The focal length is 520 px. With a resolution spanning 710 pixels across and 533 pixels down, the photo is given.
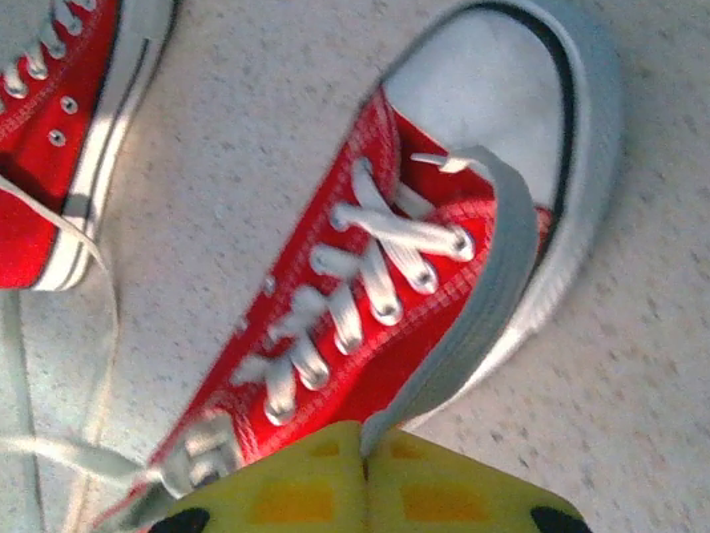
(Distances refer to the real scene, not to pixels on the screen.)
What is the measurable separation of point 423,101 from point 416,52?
1.6 centimetres

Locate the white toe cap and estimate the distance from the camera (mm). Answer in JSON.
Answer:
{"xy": [492, 81], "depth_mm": 144}

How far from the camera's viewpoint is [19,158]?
28.2 cm

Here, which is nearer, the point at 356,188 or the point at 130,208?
the point at 356,188

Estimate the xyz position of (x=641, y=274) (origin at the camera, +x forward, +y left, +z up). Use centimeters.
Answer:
(16.1, -9.0, -0.2)

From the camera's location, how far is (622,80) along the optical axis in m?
0.164

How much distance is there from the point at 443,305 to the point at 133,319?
213mm

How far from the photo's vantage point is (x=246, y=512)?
65 millimetres

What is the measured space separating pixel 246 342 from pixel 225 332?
81 millimetres

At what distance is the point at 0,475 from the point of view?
0.390 metres

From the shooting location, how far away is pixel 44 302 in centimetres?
35.9

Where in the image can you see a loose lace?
(99, 407)

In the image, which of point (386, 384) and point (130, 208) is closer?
point (386, 384)

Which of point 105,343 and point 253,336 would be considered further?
point 105,343

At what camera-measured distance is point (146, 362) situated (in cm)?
29.6

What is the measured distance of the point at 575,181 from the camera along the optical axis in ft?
0.451

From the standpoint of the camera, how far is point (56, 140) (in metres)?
0.283

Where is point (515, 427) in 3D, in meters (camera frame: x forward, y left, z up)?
(0.182, -0.056, -0.056)
